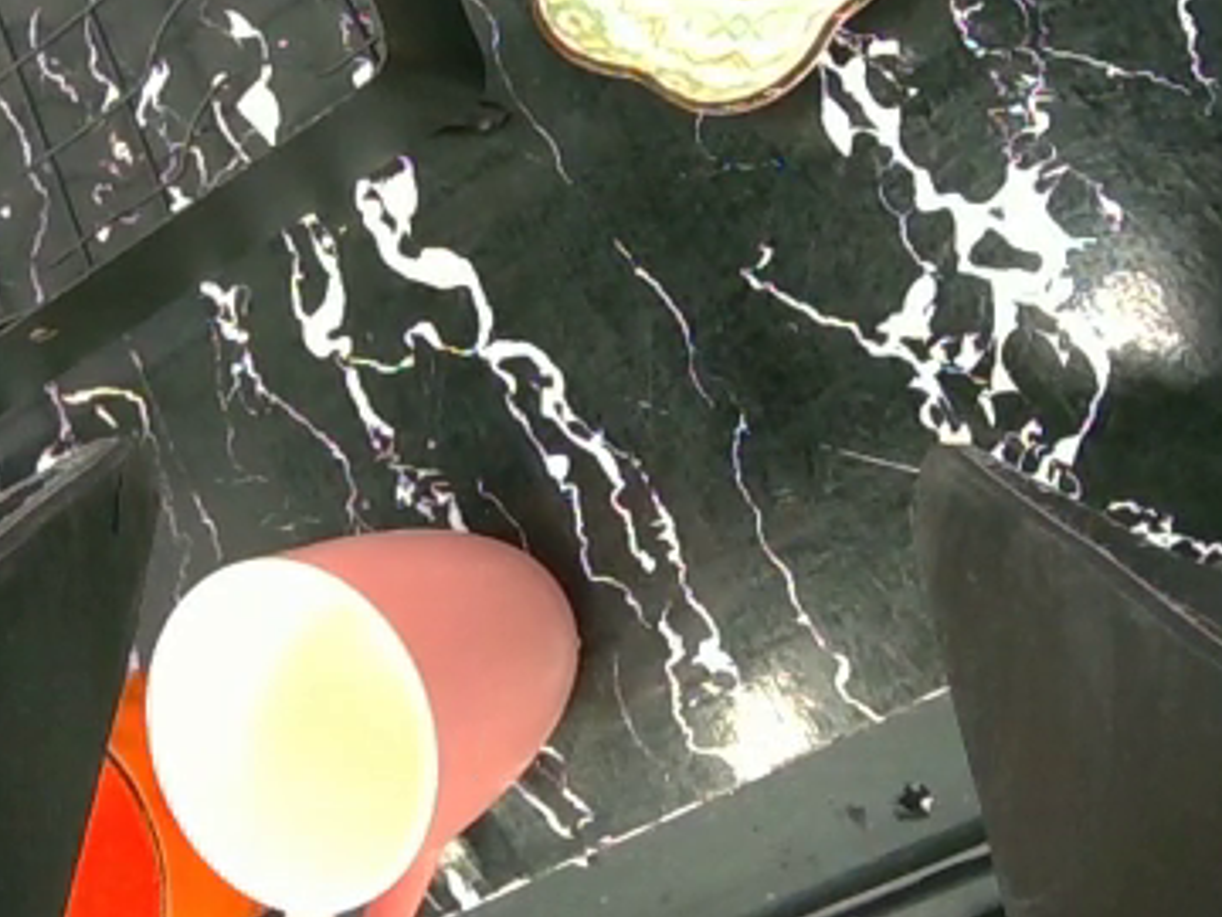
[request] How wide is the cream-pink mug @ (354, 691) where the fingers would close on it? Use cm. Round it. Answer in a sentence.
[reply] Edge to edge, the cream-pink mug @ (354, 691) spans 9cm.
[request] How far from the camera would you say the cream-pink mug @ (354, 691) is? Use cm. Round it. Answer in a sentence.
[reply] Along the camera's viewing axis, the cream-pink mug @ (354, 691) is 31cm out.
